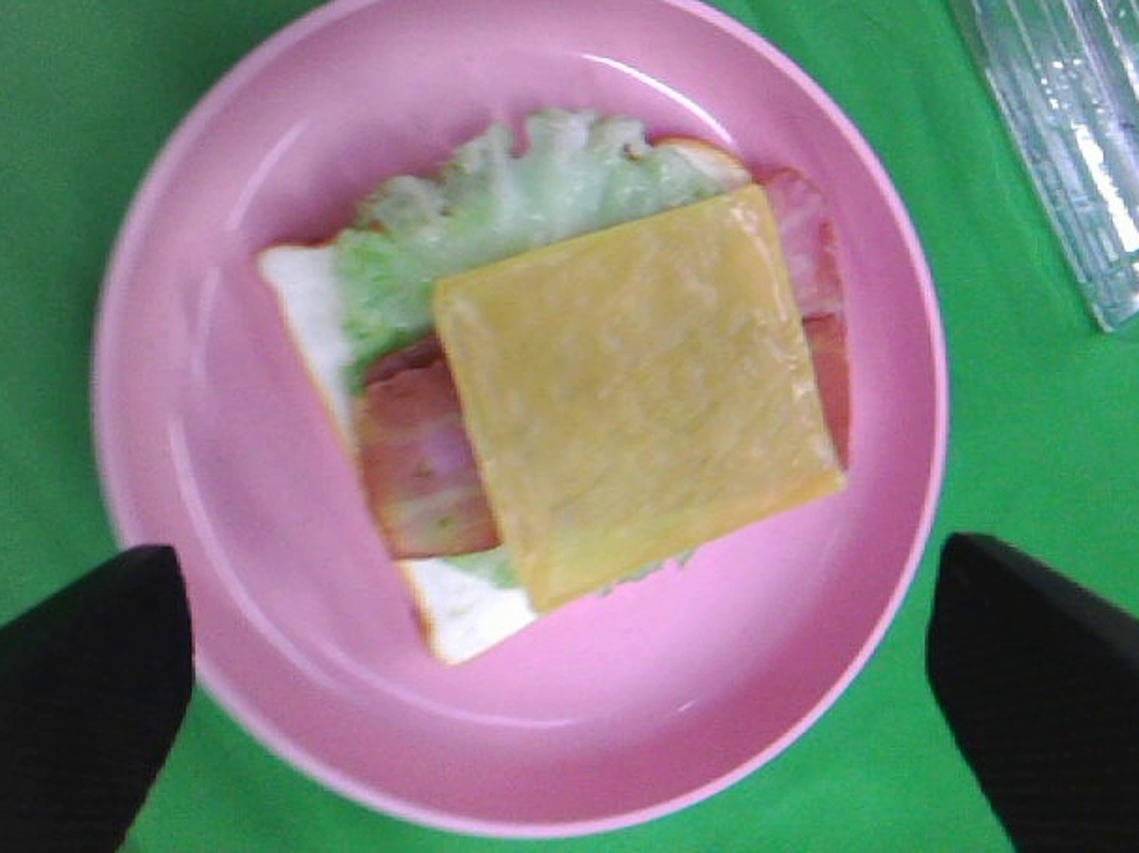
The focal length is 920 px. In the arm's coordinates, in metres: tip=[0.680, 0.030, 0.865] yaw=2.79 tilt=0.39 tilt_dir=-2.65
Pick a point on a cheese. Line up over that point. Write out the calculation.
Cheese: at (630, 384)
Where the gripper would land: (443, 469)
Offset right in the image ≈ 0.043 m
Offset up in the image ≈ 0.019 m
Image right, in the arm's axes = (cos(yaw), sin(yaw)) = (cos(2.79), sin(2.79)) = (-0.939, 0.344)
Image up, in the arm's axes = (-sin(yaw), cos(yaw)) = (-0.344, -0.939)
Move = offset right · image right + offset up · image up = 0.043 · (-0.939, 0.344) + 0.019 · (-0.344, -0.939) = (-0.047, -0.003) m
Target = tip + move = (0.680, 0.030) + (-0.047, -0.003) = (0.633, 0.027) m
Distance to move = √((-0.047)² + (-0.003)²) = 0.047 m
Lined up already (within 0.02 m)? 0.047 ≥ 0.02, so no
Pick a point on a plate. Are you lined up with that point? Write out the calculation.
Plate: at (171, 327)
Where the gripper would land: (443, 469)
Offset right in the image ≈ -0.058 m
Offset up in the image ≈ 0.031 m
Image right, in the arm's axes = (cos(yaw), sin(yaw)) = (cos(2.79), sin(2.79)) = (-0.939, 0.344)
Image up, in the arm's axes = (-sin(yaw), cos(yaw)) = (-0.344, -0.939)
Move = offset right · image right + offset up · image up = -0.058 · (-0.939, 0.344) + 0.031 · (-0.344, -0.939) = (0.044, -0.049) m
Target = tip + move = (0.680, 0.030) + (0.044, -0.049) = (0.724, -0.019) m
Distance to move = √(0.044² + (-0.049)²) = 0.066 m
Lined up (within 0.02 m)? 0.066 ≥ 0.02, so no
